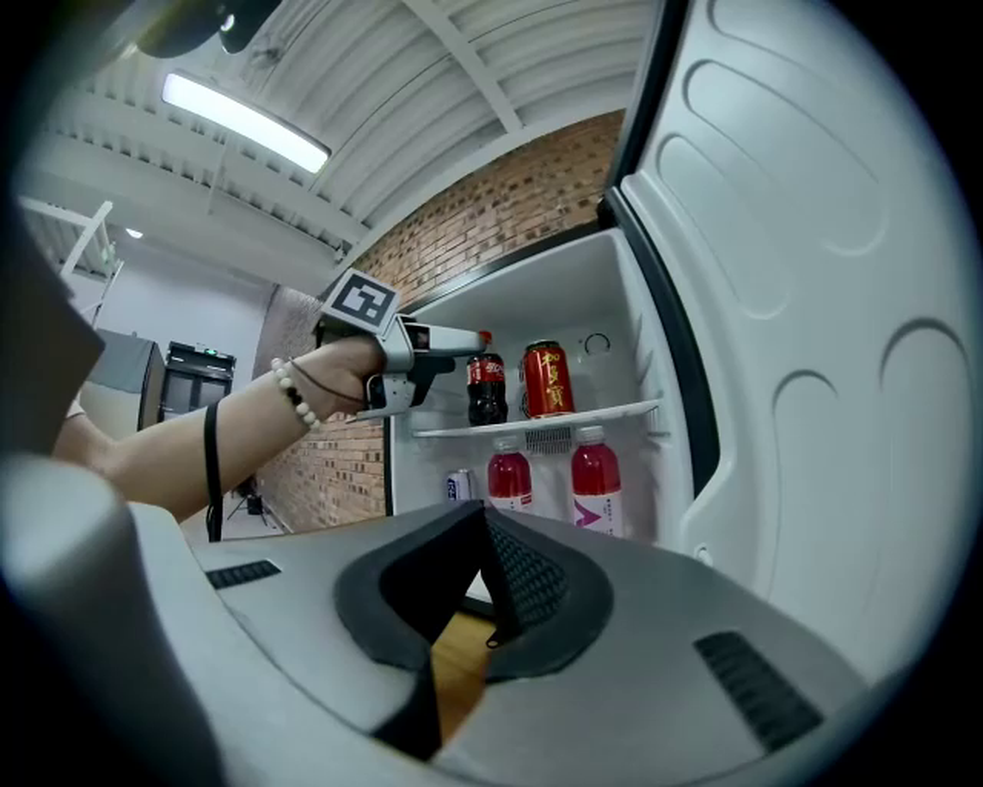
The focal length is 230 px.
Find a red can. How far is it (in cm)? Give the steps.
Position in the image: (544, 365)
Edges: (526, 382), (567, 375)
Size in the image = √((567 - 526)² + (382 - 375)²) = 42 px
Real size ≈ 5.9 cm
Depth = focal length · real size / size in the image = 230 · 5.9 / 42 = 32.3 cm
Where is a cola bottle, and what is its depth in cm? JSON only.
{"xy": [486, 369], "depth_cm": 33.8}
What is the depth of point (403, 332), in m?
0.24
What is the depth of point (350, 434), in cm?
118.5
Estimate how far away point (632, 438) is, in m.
0.34
